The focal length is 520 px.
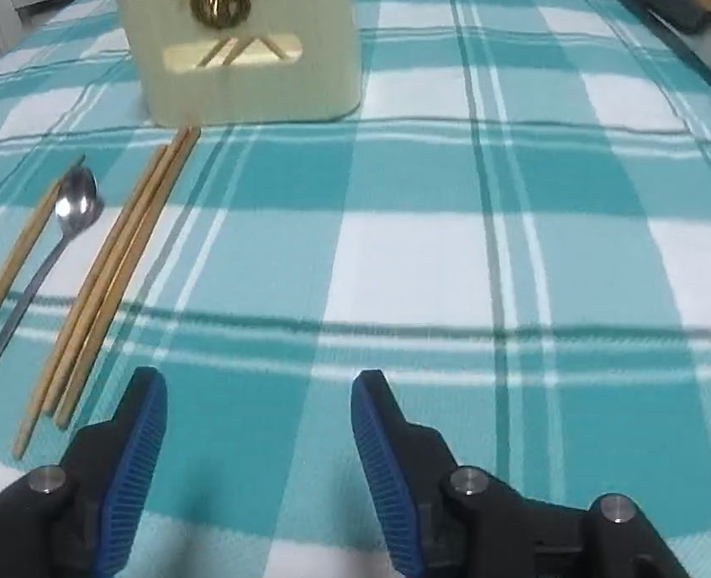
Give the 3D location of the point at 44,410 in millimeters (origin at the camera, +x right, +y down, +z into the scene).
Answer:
(-134, 57, 194)

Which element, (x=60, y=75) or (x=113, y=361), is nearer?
(x=113, y=361)

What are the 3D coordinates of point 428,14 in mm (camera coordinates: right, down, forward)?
(84, -273, 471)

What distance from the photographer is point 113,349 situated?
0.219m

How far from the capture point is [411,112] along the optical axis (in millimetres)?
342

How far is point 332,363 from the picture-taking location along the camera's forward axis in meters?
0.215

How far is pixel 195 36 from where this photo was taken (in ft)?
0.959

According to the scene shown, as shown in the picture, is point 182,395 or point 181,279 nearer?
point 182,395

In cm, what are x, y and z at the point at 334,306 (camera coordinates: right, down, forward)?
(-1.0, 0.8, 23.5)

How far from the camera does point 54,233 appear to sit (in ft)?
0.913

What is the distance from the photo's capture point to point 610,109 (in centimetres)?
33.7

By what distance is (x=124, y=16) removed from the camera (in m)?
0.282

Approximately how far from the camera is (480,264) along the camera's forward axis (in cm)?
24.7

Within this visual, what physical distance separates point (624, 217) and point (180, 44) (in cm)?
29.3

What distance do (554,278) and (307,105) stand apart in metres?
0.199

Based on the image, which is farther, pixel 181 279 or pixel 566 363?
pixel 181 279

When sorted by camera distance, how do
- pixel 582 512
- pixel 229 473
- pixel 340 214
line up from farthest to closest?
pixel 340 214, pixel 229 473, pixel 582 512

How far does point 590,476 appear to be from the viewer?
0.173m

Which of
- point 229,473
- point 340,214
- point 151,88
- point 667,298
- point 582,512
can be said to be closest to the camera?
point 582,512

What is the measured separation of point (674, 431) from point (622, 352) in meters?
0.044

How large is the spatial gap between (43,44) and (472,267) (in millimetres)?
637

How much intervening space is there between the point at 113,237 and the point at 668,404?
0.292 m

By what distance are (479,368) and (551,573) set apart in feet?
0.446
